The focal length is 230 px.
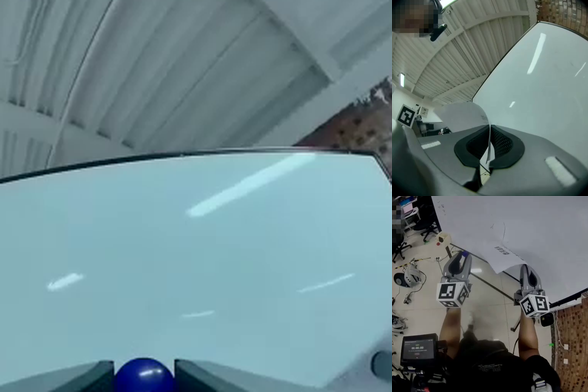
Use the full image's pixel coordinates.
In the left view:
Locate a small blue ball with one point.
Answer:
[142, 389]

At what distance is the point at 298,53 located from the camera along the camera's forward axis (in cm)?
153.6

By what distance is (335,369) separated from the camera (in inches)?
11.32

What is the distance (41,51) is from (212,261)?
5.520ft

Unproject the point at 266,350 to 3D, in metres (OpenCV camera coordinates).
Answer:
(0.119, 0.229, 0.308)

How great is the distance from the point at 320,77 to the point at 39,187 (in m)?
1.97

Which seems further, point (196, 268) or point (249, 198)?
point (249, 198)

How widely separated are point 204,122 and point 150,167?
147.6 cm

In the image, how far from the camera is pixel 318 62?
139.6 cm

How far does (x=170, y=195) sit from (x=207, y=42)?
1.39 m

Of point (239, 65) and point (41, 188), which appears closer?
point (41, 188)

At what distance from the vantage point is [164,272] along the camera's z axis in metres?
0.38

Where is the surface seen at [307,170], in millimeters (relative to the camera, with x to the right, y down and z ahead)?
(262, -65, 549)

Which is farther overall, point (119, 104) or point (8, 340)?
point (119, 104)

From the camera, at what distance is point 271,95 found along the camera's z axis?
1778mm

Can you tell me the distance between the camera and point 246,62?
1573 mm

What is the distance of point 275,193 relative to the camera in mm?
499

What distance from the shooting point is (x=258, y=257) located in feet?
1.34
